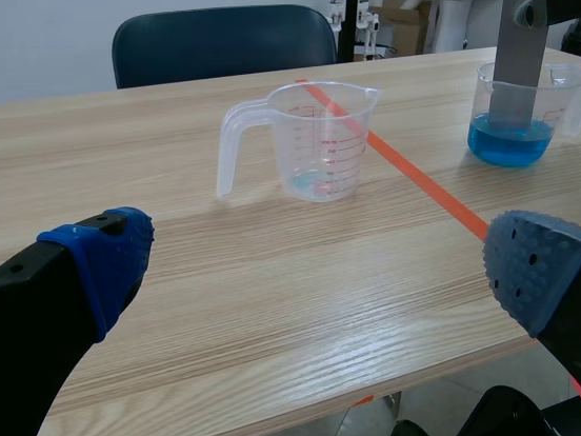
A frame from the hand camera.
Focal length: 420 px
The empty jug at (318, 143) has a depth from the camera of 33.6 centimeters.
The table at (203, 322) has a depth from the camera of 26.1 centimeters.
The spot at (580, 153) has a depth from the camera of 46.5 centimeters.
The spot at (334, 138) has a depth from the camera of 33.4 centimeters.
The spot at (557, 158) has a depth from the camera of 45.5 centimeters.
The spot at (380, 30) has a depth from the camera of 256.8 centimeters.
